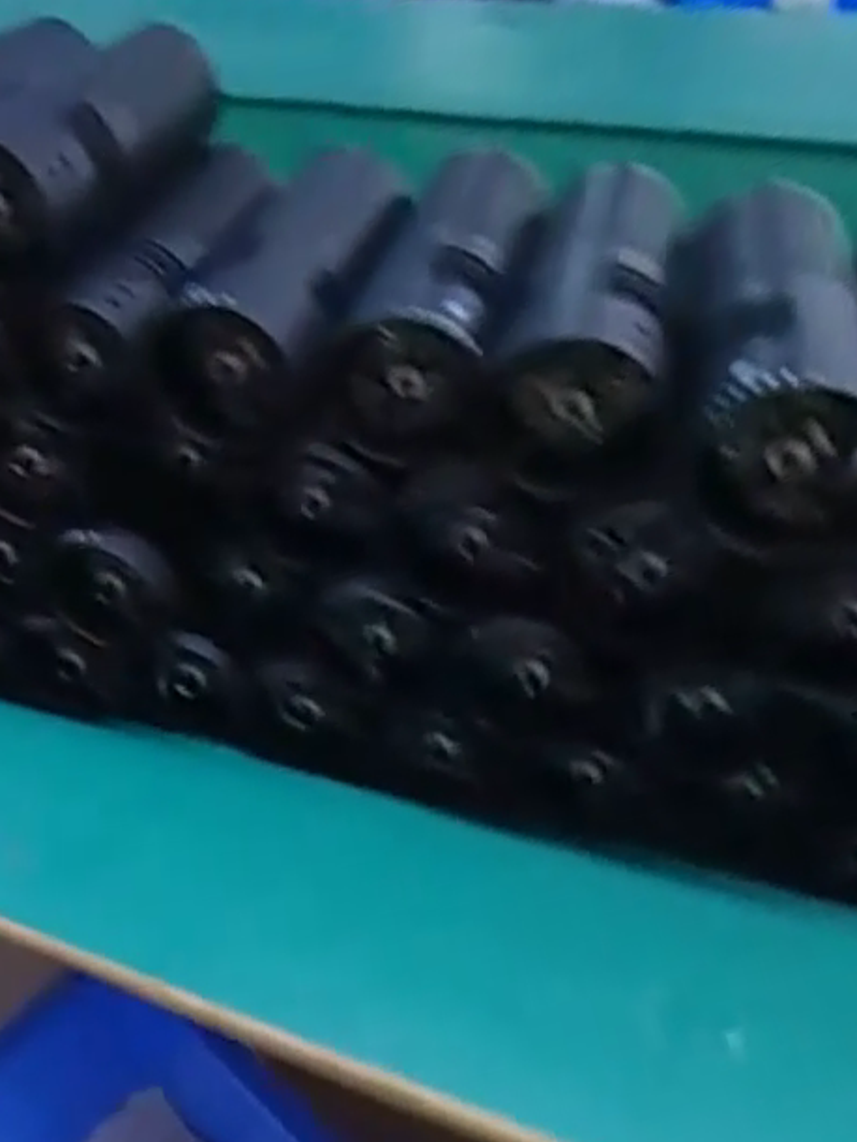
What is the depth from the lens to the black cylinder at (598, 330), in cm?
39.5
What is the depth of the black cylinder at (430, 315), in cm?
42.5
